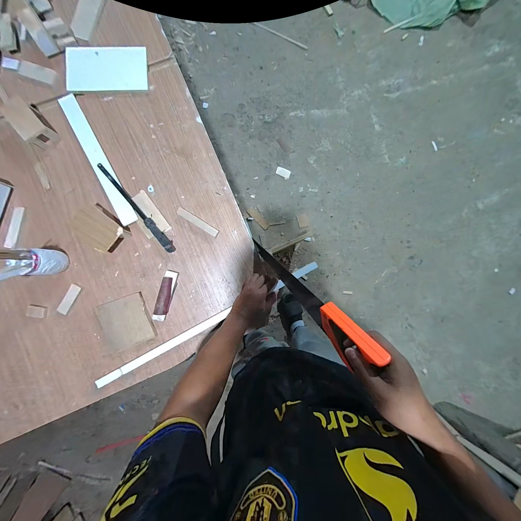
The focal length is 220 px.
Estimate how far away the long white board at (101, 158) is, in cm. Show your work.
Edge pixels: (64, 96), (131, 223)
Real size ≈ 39.0 cm
Apparent size = √((131 − 64)² + (223 − 96)²) = 144 px
Depth = focal length × real size ÷ apparent size = 220 × 39.0 ÷ 144 = 59.6 cm
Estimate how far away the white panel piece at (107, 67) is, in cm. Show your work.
Edge pixels: (65, 70), (147, 68)
Real size ≈ 22.3 cm
Apparent size = √((147 − 65)² + (70 − 68)²) = 82 px
Depth = focal length × real size ÷ apparent size = 220 × 22.3 ÷ 82 = 59.8 cm
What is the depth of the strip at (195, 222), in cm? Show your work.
Edge pixels: (177, 209), (218, 234)
Real size ≈ 13.1 cm
Apparent size = √((218 − 177)² + (234 − 209)²) = 48 px
Depth = focal length × real size ÷ apparent size = 220 × 13.1 ÷ 48 = 60.0 cm
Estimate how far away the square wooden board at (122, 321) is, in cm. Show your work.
Edge pixels: (101, 331), (149, 314)
Real size ≈ 13.3 cm
Apparent size = √((149 − 101)² + (331 − 314)²) = 51 px
Depth = focal length × real size ÷ apparent size = 220 × 13.3 ÷ 51 = 57.4 cm
